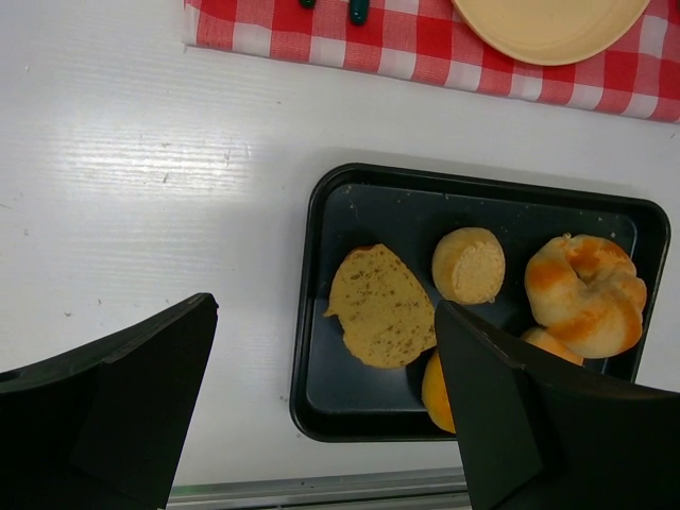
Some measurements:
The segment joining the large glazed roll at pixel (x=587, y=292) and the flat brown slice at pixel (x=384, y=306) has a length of seventeen centimetres.
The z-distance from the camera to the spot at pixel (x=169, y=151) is thirty-two centimetres.
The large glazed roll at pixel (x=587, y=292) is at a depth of thirty-five centimetres.
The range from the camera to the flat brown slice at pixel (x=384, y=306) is thirty-five centimetres.
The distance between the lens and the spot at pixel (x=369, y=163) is thirty-five centimetres.
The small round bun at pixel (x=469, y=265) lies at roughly thirty-four centimetres from the camera.
